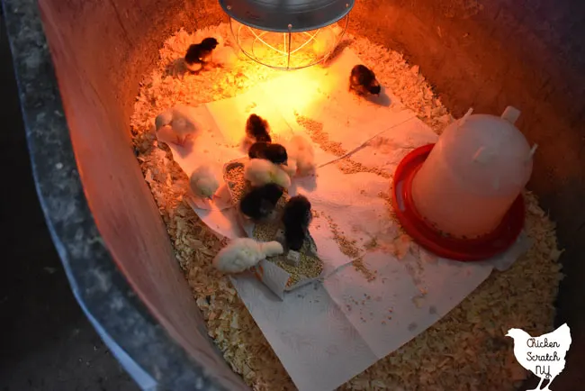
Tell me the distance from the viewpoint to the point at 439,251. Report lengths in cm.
102.8
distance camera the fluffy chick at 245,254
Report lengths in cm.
94.9
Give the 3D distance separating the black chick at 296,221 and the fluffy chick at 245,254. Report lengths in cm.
8.8
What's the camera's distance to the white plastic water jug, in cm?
93.6
